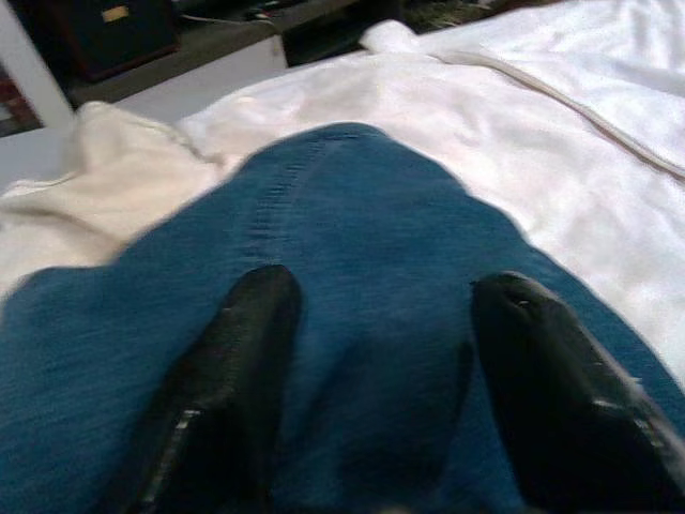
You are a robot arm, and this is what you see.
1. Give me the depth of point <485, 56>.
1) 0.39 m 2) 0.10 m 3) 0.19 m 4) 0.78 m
1
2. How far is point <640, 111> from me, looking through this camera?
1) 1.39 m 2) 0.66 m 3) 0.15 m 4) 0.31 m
4
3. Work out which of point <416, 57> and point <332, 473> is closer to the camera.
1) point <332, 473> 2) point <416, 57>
1
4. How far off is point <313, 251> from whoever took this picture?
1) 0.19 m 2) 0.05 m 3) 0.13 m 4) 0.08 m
3
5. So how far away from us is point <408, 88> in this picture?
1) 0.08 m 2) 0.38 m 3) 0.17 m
2
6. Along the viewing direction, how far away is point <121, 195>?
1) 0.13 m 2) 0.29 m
2
